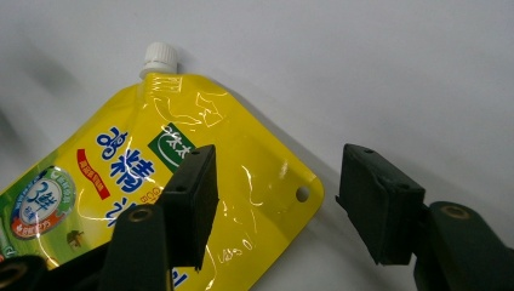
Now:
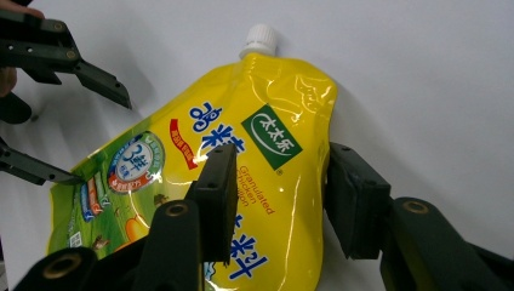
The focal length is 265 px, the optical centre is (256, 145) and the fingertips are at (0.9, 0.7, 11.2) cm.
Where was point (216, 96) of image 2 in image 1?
[122, 120]
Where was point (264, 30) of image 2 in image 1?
[162, 49]
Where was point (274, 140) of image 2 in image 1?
[182, 157]
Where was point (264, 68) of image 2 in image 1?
[165, 87]
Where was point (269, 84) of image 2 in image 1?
[171, 102]
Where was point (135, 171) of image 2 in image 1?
[42, 211]
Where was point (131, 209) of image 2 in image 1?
[41, 253]
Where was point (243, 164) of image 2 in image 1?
[154, 185]
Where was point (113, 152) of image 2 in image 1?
[16, 193]
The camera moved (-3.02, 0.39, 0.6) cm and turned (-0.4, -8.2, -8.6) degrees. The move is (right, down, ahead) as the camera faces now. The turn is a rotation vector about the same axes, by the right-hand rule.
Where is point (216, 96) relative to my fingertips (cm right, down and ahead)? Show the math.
In image 1: (122, 120)
Lens distortion: small
Without the rotation = (122, 120) rotated by (0.4, 8.2, 8.6) degrees = (171, 104)
Shift in x = 171 - 216 = -45 px
Pixels from centre = 171 - 256 = -85 px
Depth = (focal length * move right - pixels from centre * move ahead) / shift = (265 * (-3.02) - (-85) * 0.6) / (-45) = (-800.3 - (-51)) / (-45) = -749.3 / (-45) = 16.7 cm
Right of the camera = (x - centre x) * depth / focal length = (216 - 256) * 16.7 / 265 = -2.5 cm
Down from the camera = (y - centre y) * depth / focal length = (96 - 145) * 16.7 / 265 = -3.1 cm
From the fingertips = (right, down, depth) - fingertips = (-2.5, -3.1, 16.7) - (0.9, 0.7, 11.2) = (-3.4, -3.8, 5.5) cm
Between the fingers? no
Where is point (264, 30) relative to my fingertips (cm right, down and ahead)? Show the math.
In image 1: (162, 49)
Lens distortion: small
Without the rotation = (162, 49) rotated by (0.4, 8.2, 8.6) degrees = (217, 41)
Shift in x = 217 - 264 = -47 px
Pixels from centre = 217 - 256 = -39 px
Depth = (focal length * move right - pixels from centre * move ahead) / shift = (265 * (-3.02) - (-39) * 0.6) / (-47) = (-800.3 - (-23.4)) / (-47) = -776.9 / (-47) = 16.5 cm
Right of the camera = (x - centre x) * depth / focal length = (264 - 256) * 16.5 / 265 = 0.5 cm
Down from the camera = (y - centre y) * depth / focal length = (30 - 145) * 16.5 / 265 = -7.2 cm
From the fingertips = (right, down, depth) - fingertips = (0.5, -7.2, 16.5) - (0.9, 0.7, 11.2) = (-0.4, -7.9, 5.3) cm
Between the fingers? no
